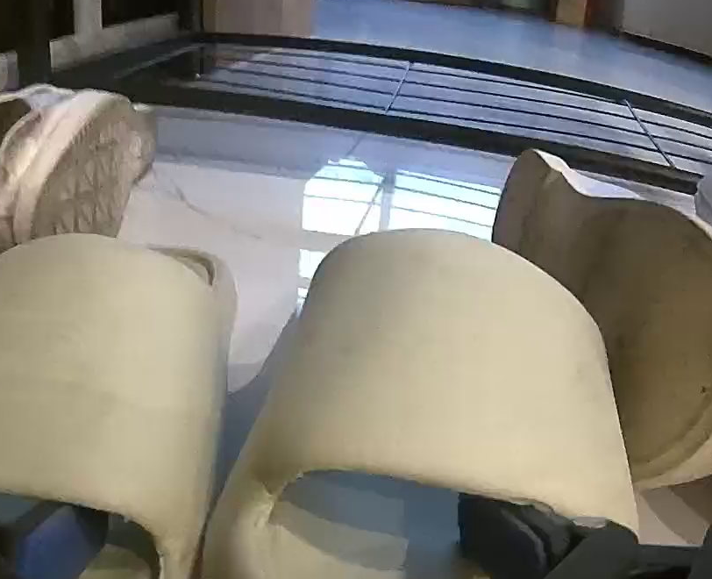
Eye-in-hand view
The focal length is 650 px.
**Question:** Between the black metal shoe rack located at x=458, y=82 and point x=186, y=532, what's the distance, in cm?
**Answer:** Straight line: 66.0 cm.

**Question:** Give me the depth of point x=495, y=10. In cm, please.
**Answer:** The depth is 272.1 cm.

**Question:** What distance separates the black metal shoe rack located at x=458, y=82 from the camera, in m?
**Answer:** Looks like 0.698 m.

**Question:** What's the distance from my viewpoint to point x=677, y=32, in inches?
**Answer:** The camera is 91.0 in from point x=677, y=32.

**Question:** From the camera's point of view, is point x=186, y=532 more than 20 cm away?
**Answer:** no

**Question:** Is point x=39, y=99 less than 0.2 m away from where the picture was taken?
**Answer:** no

